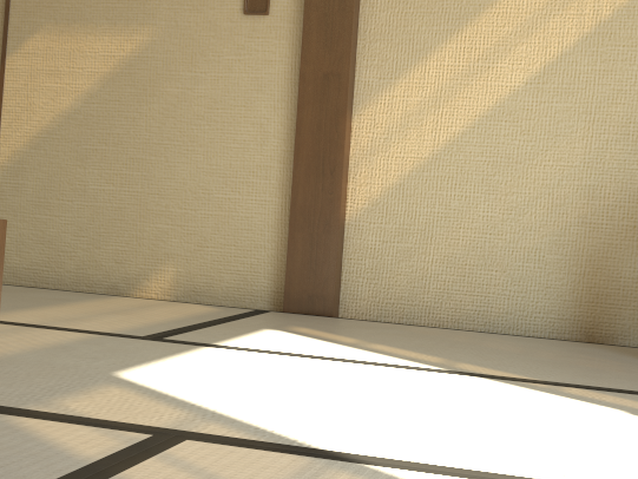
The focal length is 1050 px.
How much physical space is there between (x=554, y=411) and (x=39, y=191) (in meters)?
2.59

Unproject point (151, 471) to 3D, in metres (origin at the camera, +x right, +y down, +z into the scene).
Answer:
(-0.24, 0.33, 1.51)

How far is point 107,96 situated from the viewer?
13.4 feet

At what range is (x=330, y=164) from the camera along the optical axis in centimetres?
374

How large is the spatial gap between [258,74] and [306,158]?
39 cm

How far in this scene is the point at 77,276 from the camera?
412 centimetres

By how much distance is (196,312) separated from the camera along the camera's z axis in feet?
11.8

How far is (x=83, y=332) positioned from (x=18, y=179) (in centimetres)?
149

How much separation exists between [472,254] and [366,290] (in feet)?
1.33

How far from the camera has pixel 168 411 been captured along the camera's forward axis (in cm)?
193

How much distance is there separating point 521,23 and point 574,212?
69cm

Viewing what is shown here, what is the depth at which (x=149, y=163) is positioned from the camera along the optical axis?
4026mm

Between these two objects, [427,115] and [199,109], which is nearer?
[427,115]

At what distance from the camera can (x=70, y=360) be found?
241 cm

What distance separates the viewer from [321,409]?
204cm

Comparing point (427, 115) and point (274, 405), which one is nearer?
point (274, 405)

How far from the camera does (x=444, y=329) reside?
11.7ft

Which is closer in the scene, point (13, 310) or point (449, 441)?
point (449, 441)

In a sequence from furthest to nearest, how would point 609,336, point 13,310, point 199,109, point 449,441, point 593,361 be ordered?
point 199,109, point 609,336, point 13,310, point 593,361, point 449,441

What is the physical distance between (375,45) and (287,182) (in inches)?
23.6

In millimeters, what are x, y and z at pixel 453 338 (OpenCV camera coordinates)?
(428, 312, 3356)

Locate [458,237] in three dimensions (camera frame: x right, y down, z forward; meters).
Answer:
(0.49, -0.01, 3.69)

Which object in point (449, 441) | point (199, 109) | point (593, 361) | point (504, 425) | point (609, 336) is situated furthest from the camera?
point (199, 109)
